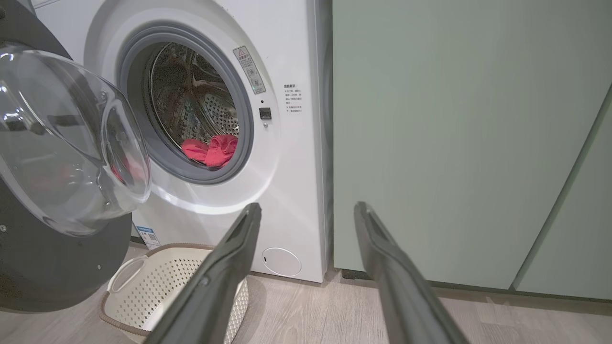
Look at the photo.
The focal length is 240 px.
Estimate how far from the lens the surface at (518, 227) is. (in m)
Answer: The surface at (518, 227) sits about 0.471 m away.
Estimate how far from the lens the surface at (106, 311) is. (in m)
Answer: The surface at (106, 311) sits about 0.505 m away.
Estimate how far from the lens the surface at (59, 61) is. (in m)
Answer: The surface at (59, 61) sits about 0.311 m away.
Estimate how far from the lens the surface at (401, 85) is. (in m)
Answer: The surface at (401, 85) sits about 0.392 m away.
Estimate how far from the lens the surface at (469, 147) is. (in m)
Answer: The surface at (469, 147) sits about 0.417 m away.
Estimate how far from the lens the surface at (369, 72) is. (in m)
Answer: The surface at (369, 72) sits about 0.393 m away.
